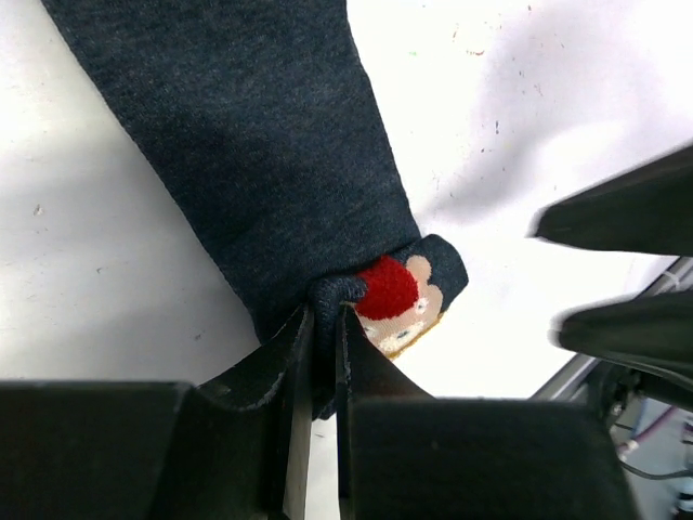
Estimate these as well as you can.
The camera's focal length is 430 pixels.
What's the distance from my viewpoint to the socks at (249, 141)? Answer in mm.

125

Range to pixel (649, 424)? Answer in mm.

457

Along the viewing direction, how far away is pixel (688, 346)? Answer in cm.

9.9

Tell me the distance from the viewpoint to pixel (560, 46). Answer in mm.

238

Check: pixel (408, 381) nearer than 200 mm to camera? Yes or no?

Yes.

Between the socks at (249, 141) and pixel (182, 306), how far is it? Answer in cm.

5.3

